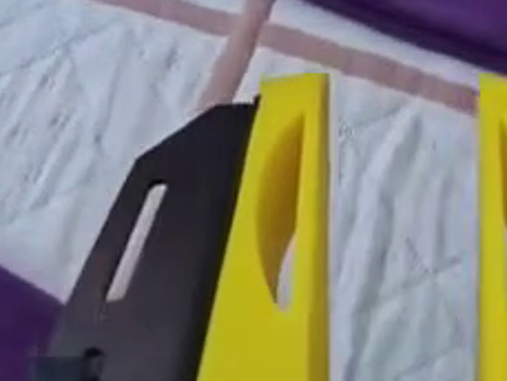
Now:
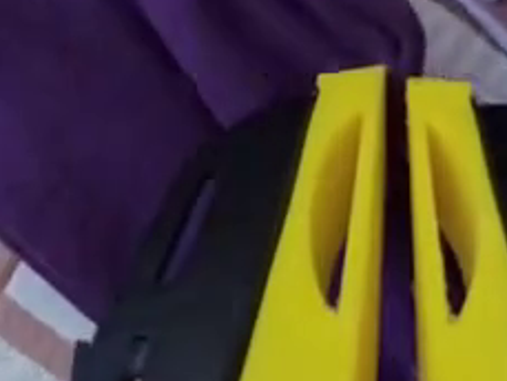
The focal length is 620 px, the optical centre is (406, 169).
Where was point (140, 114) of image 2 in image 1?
out of view
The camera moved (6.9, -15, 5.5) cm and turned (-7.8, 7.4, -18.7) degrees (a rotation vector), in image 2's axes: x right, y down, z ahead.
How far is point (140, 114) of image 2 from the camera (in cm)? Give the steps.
Same point in image 1: out of view, so can't triangulate
Depth by eye ~ 17.9 cm
